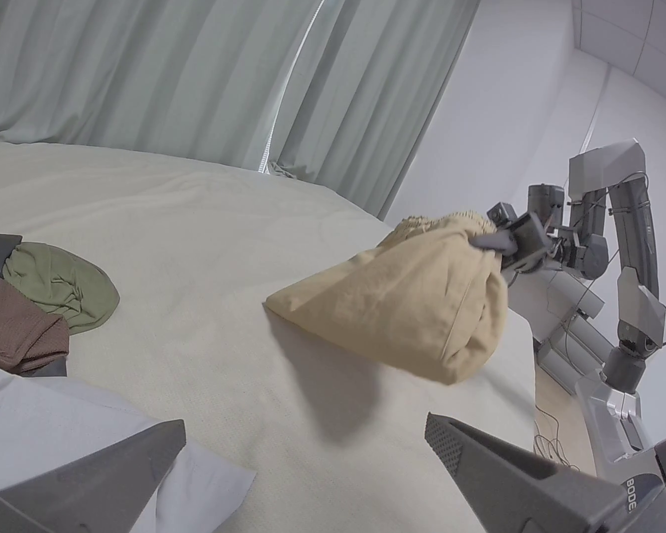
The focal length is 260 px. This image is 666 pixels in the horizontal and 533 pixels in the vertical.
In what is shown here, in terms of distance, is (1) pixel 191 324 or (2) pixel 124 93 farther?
(2) pixel 124 93

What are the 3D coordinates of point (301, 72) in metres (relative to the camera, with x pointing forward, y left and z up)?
(1.161, 0.132, 0.999)

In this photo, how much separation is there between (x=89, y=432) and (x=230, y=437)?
0.348ft

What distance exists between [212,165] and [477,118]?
2.153m

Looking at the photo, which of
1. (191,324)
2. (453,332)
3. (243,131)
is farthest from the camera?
(243,131)

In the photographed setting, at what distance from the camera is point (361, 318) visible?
0.237 m

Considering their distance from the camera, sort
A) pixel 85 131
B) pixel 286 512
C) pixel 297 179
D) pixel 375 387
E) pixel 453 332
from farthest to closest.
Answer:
pixel 297 179 > pixel 85 131 > pixel 375 387 > pixel 453 332 > pixel 286 512

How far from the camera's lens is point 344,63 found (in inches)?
49.42

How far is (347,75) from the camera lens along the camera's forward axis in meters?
1.324

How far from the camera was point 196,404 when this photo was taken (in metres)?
0.178

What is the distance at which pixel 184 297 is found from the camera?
27.9 centimetres

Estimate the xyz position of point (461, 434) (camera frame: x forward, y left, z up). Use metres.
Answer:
(0.072, -0.045, -0.054)

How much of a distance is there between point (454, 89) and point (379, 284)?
2.525 m

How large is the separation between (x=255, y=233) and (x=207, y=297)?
0.842ft

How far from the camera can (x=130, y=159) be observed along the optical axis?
2.284ft

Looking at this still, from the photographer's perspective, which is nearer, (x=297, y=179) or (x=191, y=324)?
(x=191, y=324)

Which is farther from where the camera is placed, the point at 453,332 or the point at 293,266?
the point at 293,266

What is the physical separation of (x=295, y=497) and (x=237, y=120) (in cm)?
137.8

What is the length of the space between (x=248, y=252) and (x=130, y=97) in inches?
37.46

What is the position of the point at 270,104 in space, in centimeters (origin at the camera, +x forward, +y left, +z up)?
(116.5, 29.3, 81.7)

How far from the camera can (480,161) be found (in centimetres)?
203.9

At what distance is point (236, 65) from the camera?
0.941m

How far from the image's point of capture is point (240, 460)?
0.505ft
